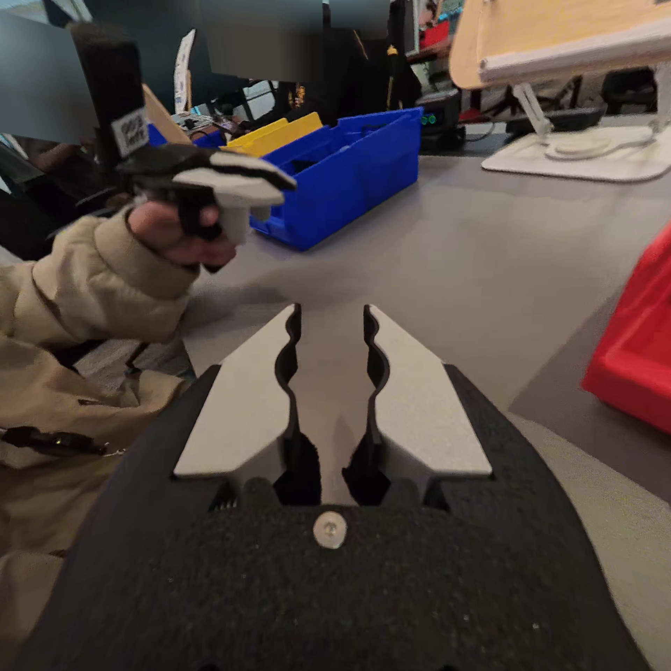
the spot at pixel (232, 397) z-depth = 82mm
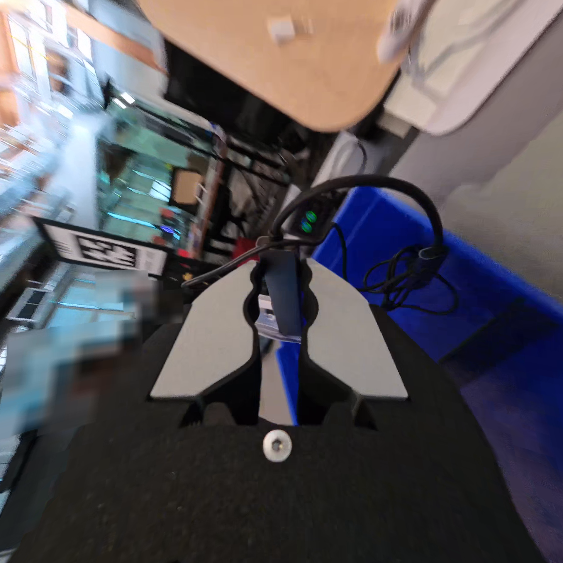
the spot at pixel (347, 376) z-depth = 67mm
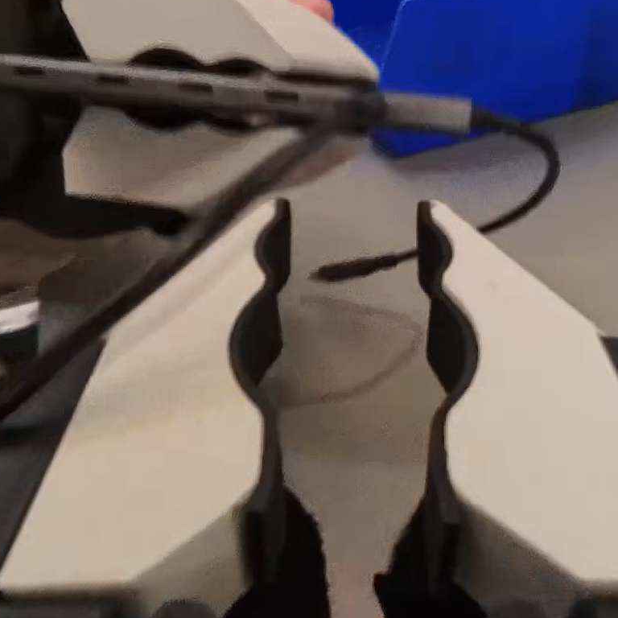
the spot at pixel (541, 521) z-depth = 68mm
